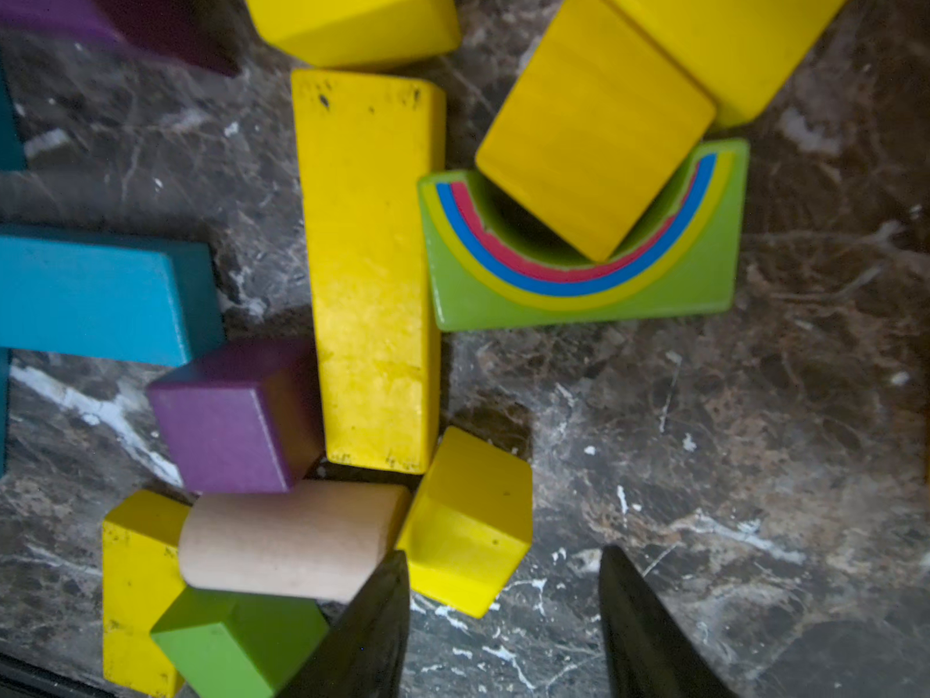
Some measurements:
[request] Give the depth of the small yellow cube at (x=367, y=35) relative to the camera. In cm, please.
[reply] 6.9
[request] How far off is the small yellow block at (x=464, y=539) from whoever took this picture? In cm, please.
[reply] 9.8
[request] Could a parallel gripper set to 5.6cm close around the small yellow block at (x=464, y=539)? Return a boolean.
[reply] true
